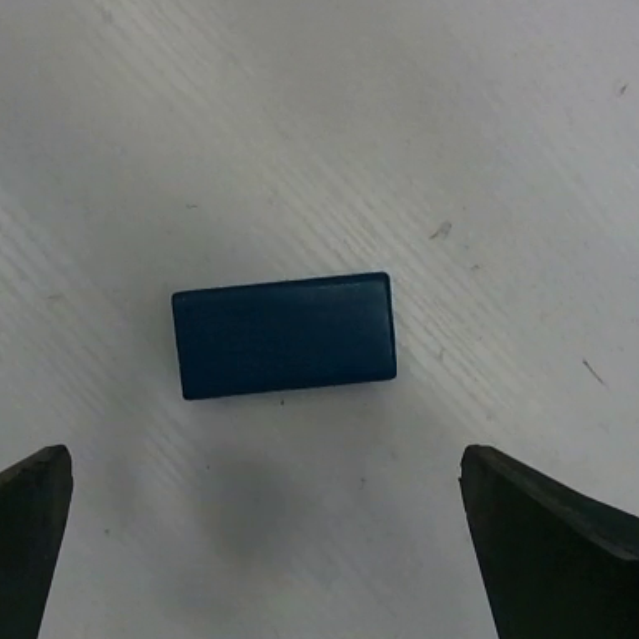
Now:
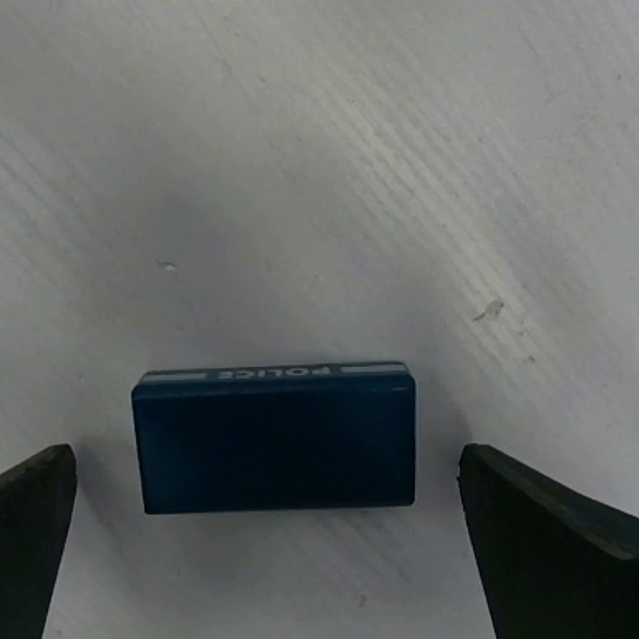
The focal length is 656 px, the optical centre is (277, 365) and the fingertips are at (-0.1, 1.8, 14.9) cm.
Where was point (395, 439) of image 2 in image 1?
[377, 322]
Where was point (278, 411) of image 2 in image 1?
[286, 305]
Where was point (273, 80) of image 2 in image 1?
[268, 66]
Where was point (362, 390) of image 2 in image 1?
[349, 285]
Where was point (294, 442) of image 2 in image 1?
[300, 330]
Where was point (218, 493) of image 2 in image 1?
[241, 375]
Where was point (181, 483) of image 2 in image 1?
[212, 367]
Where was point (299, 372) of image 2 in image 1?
[300, 280]
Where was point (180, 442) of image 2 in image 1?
[211, 332]
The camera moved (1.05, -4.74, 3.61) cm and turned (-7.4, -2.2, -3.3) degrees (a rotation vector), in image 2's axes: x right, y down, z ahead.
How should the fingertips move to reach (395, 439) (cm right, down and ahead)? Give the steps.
Match in image 1: (377, 322)
Lens distortion: small
Without the rotation = (377, 322) rotated by (7.4, 2.2, 3.3) degrees = (410, 242)
Disparity in y = 242 - 439 = -197 px
Pixels from centre = 242 - 365 = -123 px
Depth = (focal length * move down - pixels from centre * move ahead) / disparity = (656 * (-4.74) - (-123) * 3.61) / (-197) = (-3109.44 - (-444.03)) / (-197) = -2665.41 / (-197) = 13.5 cm
Right of the camera = (x - centre x) * depth / focal length = (395 - 277) * 13.5 / 656 = 2.4 cm
Down from the camera = (y - centre y) * depth / focal length = (439 - 365) * 13.5 / 656 = 1.5 cm
Offset = (right, down, depth) - fingertips = (2.4, 1.5, 13.5) - (-0.1, 1.8, 14.9) = (2.5, -0.3, -1.4) cm
Between the fingers? maybe
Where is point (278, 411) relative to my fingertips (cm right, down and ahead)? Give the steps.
Match in image 1: (286, 305)
Lens distortion: small
Without the rotation = (286, 305) rotated by (7.4, 2.2, 3.3) degrees = (318, 219)
Disparity in y = 219 - 411 = -192 px
Pixels from centre = 219 - 365 = -146 px
Depth = (focal length * move down - pixels from centre * move ahead) / disparity = (656 * (-4.74) - (-146) * 3.61) / (-192) = (-3109.44 - (-527.06)) / (-192) = -2582.38 / (-192) = 13.4 cm
Right of the camera = (x - centre x) * depth / focal length = (278 - 277) * 13.4 / 656 = 0.0 cm
Down from the camera = (y - centre y) * depth / focal length = (411 - 365) * 13.4 / 656 = 0.9 cm
Offset = (right, down, depth) - fingertips = (0.0, 0.9, 13.4) - (-0.1, 1.8, 14.9) = (0.1, -0.9, -1.5) cm
Between the fingers? maybe
